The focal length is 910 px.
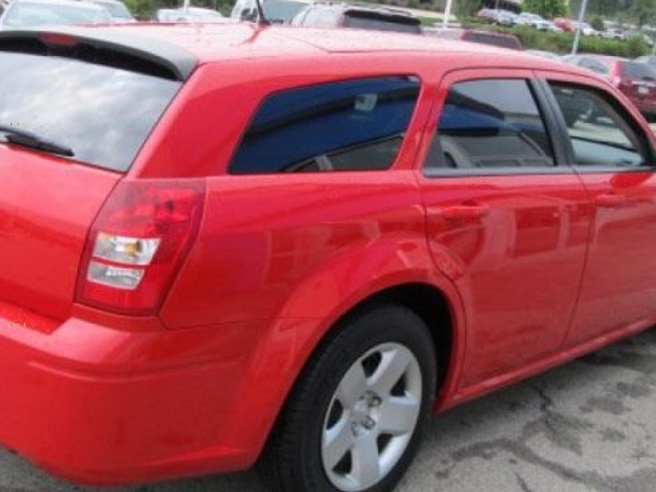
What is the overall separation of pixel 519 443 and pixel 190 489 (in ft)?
4.81

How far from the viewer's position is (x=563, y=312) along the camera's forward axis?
3.94 m

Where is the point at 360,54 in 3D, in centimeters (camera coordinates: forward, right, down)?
(315, 11, -66)

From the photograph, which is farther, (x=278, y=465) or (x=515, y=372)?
(x=515, y=372)

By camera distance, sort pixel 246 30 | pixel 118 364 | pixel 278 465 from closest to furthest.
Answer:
pixel 118 364, pixel 278 465, pixel 246 30

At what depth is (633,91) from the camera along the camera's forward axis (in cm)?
2212

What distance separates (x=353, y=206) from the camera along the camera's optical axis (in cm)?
286

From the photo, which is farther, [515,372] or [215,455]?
[515,372]

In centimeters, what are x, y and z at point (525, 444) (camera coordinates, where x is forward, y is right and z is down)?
(387, 83, 83)

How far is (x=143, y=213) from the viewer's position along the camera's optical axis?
2415 mm

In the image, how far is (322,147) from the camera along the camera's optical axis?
2880mm

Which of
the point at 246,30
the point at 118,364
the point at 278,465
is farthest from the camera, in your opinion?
the point at 246,30

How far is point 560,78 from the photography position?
4058 millimetres

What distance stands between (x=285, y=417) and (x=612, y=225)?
1.98 meters

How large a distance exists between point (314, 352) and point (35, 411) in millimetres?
865

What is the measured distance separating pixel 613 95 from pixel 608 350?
5.02 ft

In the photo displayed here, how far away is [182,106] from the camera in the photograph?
2576 millimetres

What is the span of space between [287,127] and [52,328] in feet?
3.03

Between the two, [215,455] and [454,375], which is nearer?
[215,455]

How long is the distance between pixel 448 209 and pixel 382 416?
2.47 feet

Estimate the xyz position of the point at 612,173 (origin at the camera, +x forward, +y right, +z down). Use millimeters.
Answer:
(4179, 1279, -328)

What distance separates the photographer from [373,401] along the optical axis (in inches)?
122

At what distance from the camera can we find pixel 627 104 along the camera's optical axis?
4.53 metres
